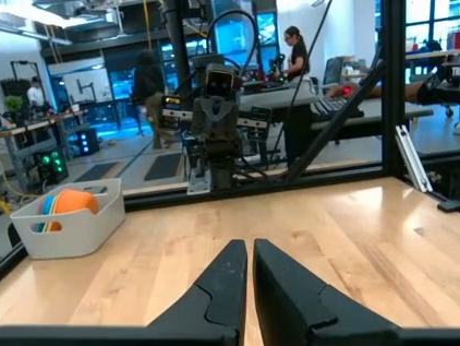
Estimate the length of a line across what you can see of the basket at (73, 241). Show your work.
Actual size ≈ 19.0 cm
Edges: (16, 228), (125, 212)
Apparent size = sqrt((125 - 16)^2 + (228 - 212)^2) = 110 px
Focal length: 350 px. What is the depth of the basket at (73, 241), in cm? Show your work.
Distance from the camera = focal length * actual size / apparent size = 350 * 19.0 / 110 = 60.5 cm
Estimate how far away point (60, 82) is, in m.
5.099
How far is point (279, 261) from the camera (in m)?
0.089
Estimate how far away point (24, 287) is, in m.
0.513
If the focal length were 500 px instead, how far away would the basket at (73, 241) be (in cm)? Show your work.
Distance from the camera = focal length * actual size / apparent size = 500 * 19.0 / 110 = 86.4 cm
